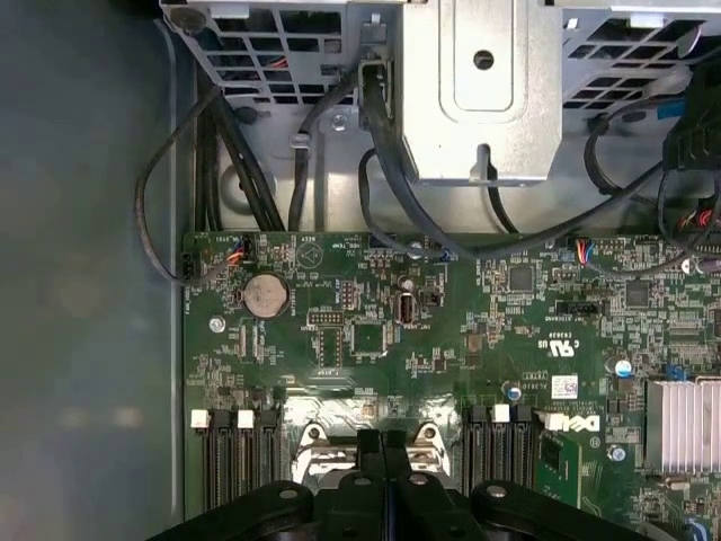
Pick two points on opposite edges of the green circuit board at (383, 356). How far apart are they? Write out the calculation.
True span ≈ 22.7 cm
Edges: (184, 329), (646, 392)
Span in the image = √((646 − 184)² + (392 − 329)²) = 466 px
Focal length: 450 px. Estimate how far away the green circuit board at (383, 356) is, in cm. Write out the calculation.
Distance from the camera = focal length × true span / span in the image = 450 × 22.7 / 466 = 21.9 cm
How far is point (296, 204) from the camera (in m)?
0.224
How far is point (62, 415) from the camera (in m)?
0.123
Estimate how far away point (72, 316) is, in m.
0.127
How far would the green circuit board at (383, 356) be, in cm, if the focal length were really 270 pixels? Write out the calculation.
Distance from the camera = focal length × true span / span in the image = 270 × 22.7 / 466 = 13.2 cm
